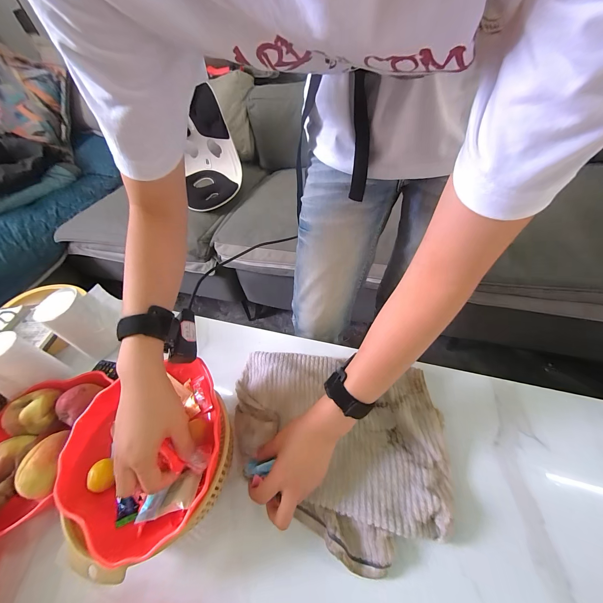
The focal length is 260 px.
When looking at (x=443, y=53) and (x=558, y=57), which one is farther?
(x=443, y=53)

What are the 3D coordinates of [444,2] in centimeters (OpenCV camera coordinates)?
(7.1, -14.8, 12.6)

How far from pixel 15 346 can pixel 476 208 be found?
639 mm

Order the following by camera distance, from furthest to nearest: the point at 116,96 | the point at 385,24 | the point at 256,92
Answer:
the point at 256,92, the point at 116,96, the point at 385,24

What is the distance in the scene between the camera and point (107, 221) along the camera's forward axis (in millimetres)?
1151

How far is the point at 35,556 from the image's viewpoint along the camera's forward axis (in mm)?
324

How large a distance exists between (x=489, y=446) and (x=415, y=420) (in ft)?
0.343

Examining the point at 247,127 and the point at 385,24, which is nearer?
the point at 385,24

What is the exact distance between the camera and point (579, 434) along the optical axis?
34.6 cm

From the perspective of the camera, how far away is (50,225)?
110.5cm

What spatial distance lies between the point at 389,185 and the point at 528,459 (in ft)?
1.394

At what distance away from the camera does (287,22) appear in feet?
0.507

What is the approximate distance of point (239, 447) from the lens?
37.9cm

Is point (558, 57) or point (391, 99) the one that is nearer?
point (558, 57)

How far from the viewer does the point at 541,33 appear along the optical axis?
121 mm

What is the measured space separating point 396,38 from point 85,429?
507 mm

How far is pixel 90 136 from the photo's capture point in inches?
51.87

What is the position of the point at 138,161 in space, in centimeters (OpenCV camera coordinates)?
(-16.6, -14.3, 26.0)

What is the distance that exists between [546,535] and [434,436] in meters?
0.140

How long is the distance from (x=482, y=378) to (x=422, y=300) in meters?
0.273

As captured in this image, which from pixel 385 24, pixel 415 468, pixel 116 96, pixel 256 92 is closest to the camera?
pixel 385 24

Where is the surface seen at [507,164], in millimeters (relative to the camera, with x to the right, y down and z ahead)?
(127, -85, 158)

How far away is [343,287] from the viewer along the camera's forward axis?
488 millimetres
